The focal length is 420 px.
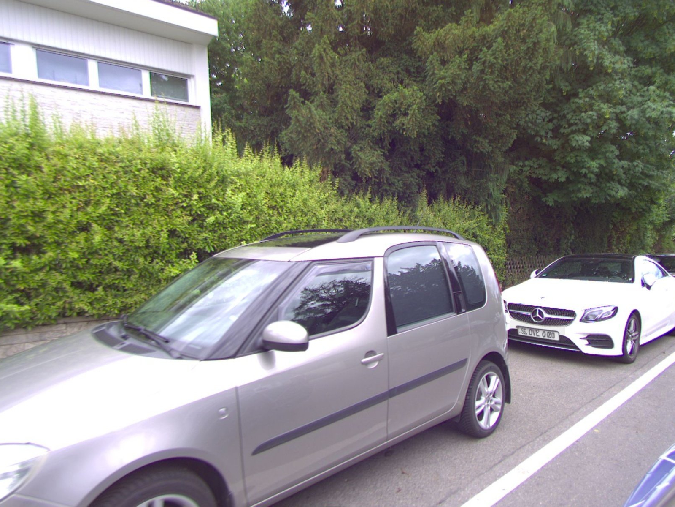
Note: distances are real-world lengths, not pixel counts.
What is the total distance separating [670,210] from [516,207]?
1505 centimetres

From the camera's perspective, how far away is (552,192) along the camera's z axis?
1109 centimetres

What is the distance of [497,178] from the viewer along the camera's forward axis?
32.6 feet

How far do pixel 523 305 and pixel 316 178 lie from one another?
14.2ft

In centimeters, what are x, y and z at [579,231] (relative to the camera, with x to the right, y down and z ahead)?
(836, -74, 1447)

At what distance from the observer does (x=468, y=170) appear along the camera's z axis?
33.1 ft

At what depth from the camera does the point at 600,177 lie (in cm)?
1124

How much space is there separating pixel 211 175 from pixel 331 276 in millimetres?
2908

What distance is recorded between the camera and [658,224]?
68.3ft

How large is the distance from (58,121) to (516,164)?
9002 mm

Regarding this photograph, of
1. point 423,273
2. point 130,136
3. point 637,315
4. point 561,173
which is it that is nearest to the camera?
point 423,273

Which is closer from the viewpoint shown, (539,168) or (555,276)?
(555,276)

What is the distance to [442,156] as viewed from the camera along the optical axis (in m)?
8.10

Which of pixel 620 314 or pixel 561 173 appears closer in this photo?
pixel 620 314

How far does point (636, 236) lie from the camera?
18265 millimetres

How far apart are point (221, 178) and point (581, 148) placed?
868 cm

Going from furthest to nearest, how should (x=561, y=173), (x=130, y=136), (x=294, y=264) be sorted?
(x=561, y=173) → (x=130, y=136) → (x=294, y=264)

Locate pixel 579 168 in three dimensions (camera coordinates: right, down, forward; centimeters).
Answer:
(598, -202, 1035)

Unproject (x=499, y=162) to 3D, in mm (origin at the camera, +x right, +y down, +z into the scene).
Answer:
(3891, -2088, 10041)

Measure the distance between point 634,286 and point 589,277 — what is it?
65 cm

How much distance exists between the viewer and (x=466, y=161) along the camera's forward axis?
964 cm

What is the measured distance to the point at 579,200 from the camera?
1205 centimetres

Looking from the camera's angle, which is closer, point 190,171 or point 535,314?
point 190,171
